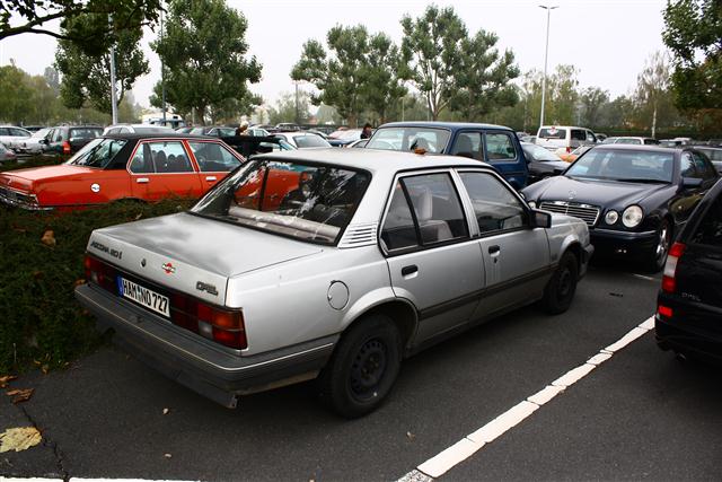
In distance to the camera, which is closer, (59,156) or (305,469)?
(305,469)

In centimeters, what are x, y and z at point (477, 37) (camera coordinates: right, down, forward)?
(867, -1508, 4278)

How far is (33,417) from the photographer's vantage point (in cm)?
348

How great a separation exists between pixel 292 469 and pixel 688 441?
2.28 m

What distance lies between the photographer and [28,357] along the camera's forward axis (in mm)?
4199

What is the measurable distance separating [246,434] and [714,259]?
10.0ft

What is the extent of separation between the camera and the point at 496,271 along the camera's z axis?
4.38 metres

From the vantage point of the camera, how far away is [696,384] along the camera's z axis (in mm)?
4090

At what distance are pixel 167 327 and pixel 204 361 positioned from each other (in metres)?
0.45

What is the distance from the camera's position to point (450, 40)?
42.2 m

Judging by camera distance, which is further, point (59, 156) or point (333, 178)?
point (59, 156)

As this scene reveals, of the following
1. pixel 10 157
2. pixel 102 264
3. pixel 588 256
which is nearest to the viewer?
pixel 102 264

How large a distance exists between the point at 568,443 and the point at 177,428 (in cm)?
226

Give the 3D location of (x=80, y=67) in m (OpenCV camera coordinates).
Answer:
(-15.60, -9.67, 32.06)

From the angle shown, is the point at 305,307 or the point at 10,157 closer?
the point at 305,307

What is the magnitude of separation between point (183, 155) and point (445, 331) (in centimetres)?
555

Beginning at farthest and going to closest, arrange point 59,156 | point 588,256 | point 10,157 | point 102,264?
point 10,157, point 59,156, point 588,256, point 102,264

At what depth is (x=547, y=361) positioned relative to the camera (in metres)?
4.48

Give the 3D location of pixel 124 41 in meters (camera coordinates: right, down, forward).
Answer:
(-11.41, -9.64, 27.80)

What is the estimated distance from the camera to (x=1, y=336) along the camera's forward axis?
4125 mm

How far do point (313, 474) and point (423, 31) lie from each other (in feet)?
142

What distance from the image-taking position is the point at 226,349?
291 centimetres

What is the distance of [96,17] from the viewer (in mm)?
6656
